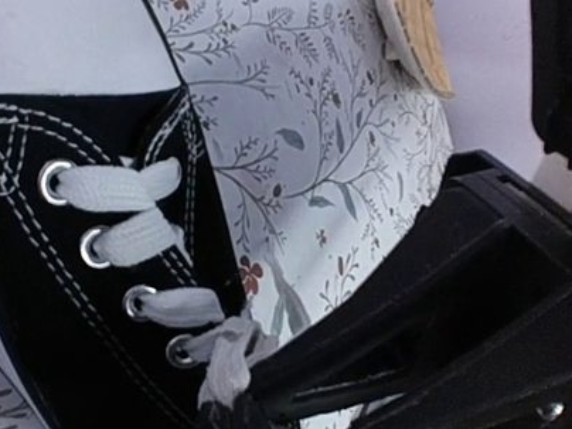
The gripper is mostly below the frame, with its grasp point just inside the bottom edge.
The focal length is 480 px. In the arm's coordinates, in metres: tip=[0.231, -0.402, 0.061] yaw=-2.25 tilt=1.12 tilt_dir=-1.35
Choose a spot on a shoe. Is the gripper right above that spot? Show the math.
Shoe: pixel (71, 224)
Where the gripper would land: (151, 407)
Gap right in the image ~ -0.029 m
Gap up in the image ~ 0.041 m
Image right, in the arm's axes = (cos(yaw), sin(yaw)) = (cos(-2.25), sin(-2.25)) = (-0.628, -0.778)
Image up, in the arm's axes = (-sin(yaw), cos(yaw)) = (0.778, -0.628)
Move = gap right * image right + gap up * image up = -0.029 * (-0.628, -0.778) + 0.041 * (0.778, -0.628) = (0.050, -0.003) m
New position = tip + move = (0.231, -0.402) + (0.050, -0.003) = (0.281, -0.405) m
Length of the move = sqrt(0.050**2 + (-0.003)**2) = 0.050 m
Lined up (within 0.02 m)? 0.050 >= 0.02, so no
